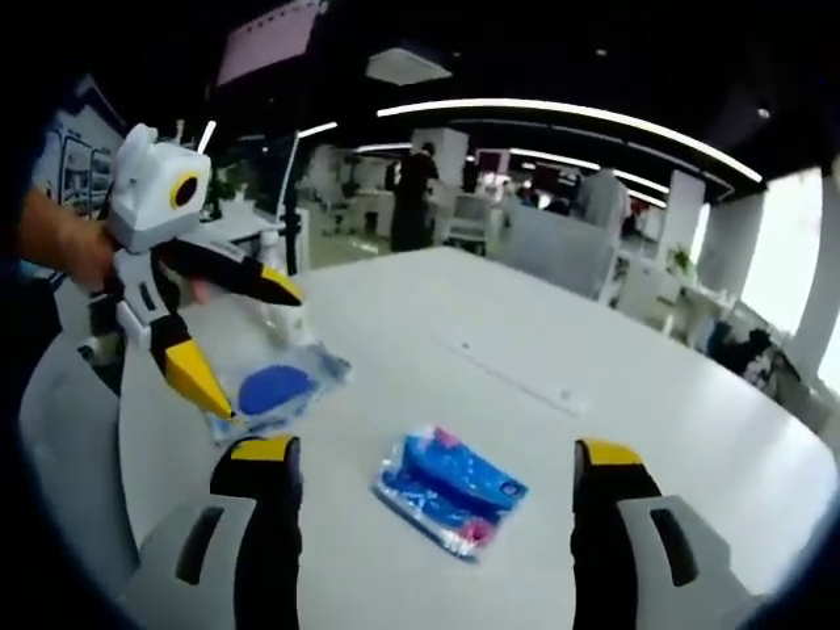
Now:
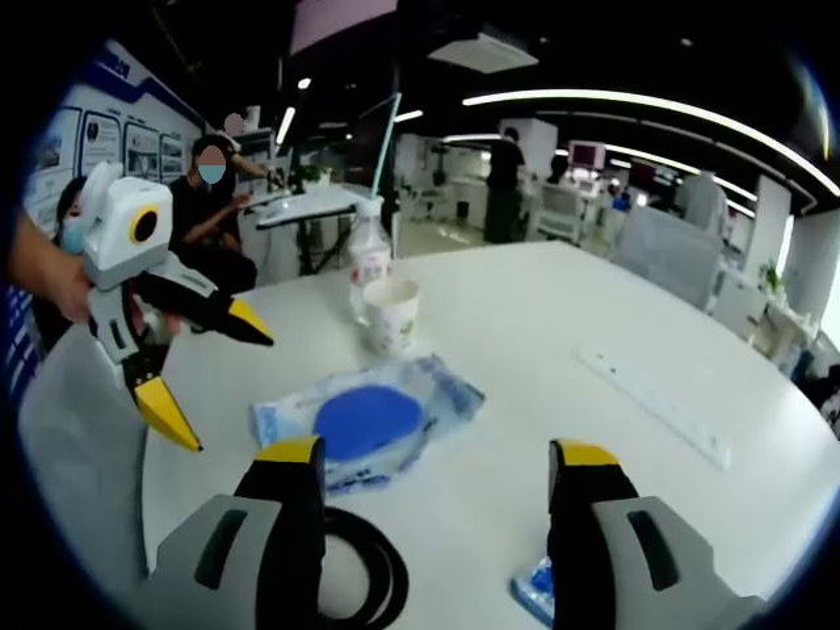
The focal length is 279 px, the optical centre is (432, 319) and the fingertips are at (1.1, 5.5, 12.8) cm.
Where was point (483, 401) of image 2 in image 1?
[350, 368]
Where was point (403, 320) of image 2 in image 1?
[294, 319]
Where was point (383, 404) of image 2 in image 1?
[284, 377]
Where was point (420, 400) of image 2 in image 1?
[308, 372]
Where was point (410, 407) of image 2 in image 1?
[301, 377]
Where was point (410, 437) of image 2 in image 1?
[300, 395]
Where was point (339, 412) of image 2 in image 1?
[254, 384]
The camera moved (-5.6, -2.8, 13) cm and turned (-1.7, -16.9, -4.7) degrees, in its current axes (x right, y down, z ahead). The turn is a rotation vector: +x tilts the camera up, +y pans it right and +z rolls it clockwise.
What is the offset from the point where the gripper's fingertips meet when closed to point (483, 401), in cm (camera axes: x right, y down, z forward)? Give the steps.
Match in image 1: (350, 368)
Lens distortion: too large to triangulate
Depth by eye ≈ 25.6 cm
Right of the camera ≈ 4.9 cm
Down from the camera ≈ 7.8 cm
From the fingertips = (right, down, depth) - fingertips = (4.9, 7.8, 25.6) - (1.1, 5.5, 12.8) = (3.8, 2.3, 12.8) cm
If I closed now, would that point be between the fingertips? no
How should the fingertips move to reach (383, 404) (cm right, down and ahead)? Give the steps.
Match in image 1: (284, 377)
Lens distortion: noticeable, but triangulation still works here
Corrected for the turn = (284, 377) rotated by (1.7, 16.9, 4.7) degrees = (375, 355)
Parallax in y = 355 - 404 = -49 px
Pixels from centre = 355 - 319 = 36 px
Depth = (focal length · move down - pixels from centre · move ahead) / parallax = (279 · (-2.8) - 36 · 13) / (-49) = (-781.2 - 468) / (-49) = -1249.2 / (-49) = 25.5 cm
Right of the camera ≈ -4.7 cm
Down from the camera ≈ 8.1 cm
From the fingertips = (right, down, depth) - fingertips = (-4.7, 8.1, 25.5) - (1.1, 5.5, 12.8) = (-5.8, 2.6, 12.7) cm
If I closed now, would that point be between the fingertips? no
